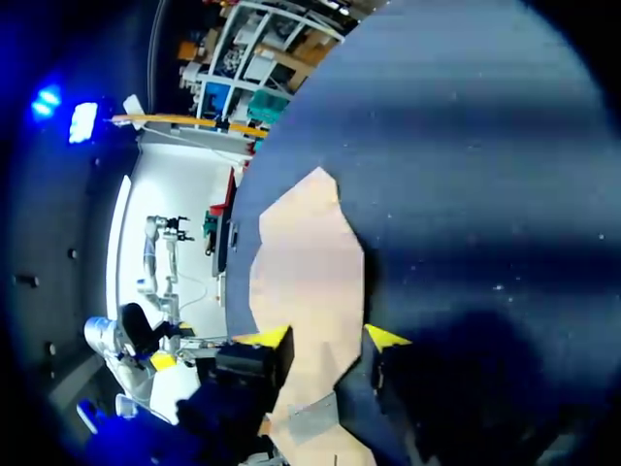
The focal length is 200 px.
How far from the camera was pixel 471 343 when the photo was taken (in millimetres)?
63

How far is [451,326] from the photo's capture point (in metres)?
0.072

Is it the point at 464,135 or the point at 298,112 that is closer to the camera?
the point at 464,135

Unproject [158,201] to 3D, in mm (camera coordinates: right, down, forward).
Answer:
(-2640, -759, 2364)

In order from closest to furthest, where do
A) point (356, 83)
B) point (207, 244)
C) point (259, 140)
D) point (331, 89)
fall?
point (356, 83) < point (331, 89) < point (207, 244) < point (259, 140)

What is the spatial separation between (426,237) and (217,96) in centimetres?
318.6

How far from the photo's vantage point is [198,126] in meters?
2.438

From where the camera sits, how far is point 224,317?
8.966 feet

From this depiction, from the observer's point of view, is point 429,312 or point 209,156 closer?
point 429,312

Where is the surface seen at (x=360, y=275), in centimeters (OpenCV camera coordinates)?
(2.2, 1.6, 12.2)

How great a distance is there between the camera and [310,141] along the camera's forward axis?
0.694 feet

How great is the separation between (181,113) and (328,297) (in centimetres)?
393.0

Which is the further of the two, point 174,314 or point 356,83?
point 174,314

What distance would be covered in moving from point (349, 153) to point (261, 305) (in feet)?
0.782

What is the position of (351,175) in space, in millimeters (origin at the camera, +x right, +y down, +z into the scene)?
(20, -55, 144)

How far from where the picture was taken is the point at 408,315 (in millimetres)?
94

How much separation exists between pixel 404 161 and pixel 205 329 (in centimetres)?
333.9

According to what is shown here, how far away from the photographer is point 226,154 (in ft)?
9.632

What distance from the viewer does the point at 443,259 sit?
81 mm

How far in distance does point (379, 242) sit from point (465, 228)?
0.170ft

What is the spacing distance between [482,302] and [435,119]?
0.096m

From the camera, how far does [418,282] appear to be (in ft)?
0.299

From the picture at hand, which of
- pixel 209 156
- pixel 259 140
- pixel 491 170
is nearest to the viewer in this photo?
pixel 491 170
